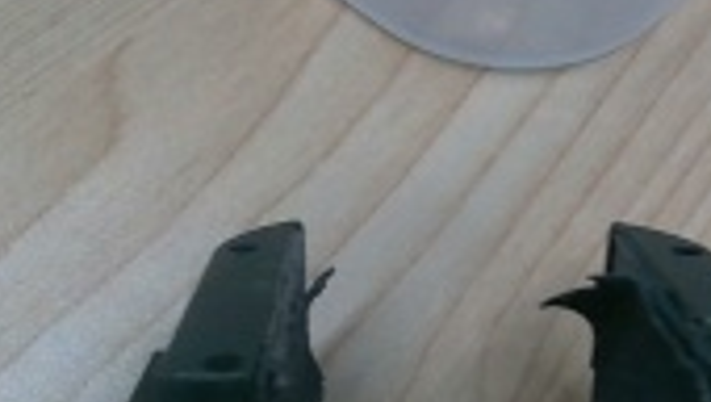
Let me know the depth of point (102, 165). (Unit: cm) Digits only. 12.6
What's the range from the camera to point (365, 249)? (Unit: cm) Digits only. 11.9
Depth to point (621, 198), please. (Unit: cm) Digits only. 12.3
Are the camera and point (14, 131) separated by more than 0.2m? No.
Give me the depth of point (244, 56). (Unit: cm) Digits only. 13.7
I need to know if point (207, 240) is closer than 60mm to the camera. No.
